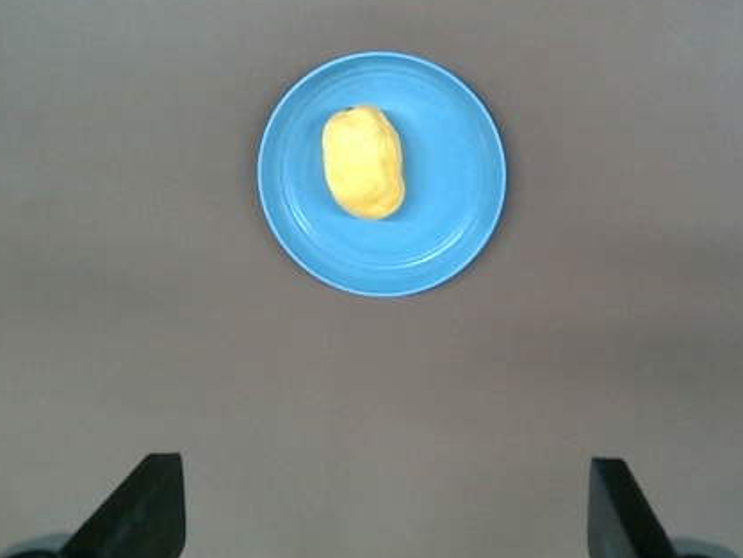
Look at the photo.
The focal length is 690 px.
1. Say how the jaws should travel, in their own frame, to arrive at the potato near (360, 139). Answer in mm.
Shift 45mm to the left, 80mm up and 371mm forward.
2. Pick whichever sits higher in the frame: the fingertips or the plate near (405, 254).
In the frame, the plate near (405, 254) appears higher than the fingertips.
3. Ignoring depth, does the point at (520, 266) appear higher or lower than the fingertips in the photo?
The point at (520, 266) is higher in the photo.
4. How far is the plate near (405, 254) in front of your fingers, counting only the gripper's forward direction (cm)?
It's 42.0cm.
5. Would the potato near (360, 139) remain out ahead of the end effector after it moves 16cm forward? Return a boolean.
true
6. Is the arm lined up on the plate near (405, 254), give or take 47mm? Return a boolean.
true
